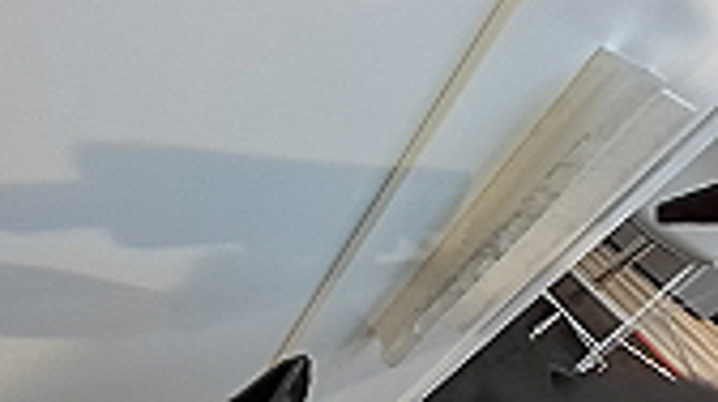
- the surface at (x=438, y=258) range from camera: 24.5 cm
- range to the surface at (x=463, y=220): 22.7 cm
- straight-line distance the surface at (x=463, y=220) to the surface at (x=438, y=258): 3.2 cm
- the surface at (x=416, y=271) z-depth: 25.5 cm
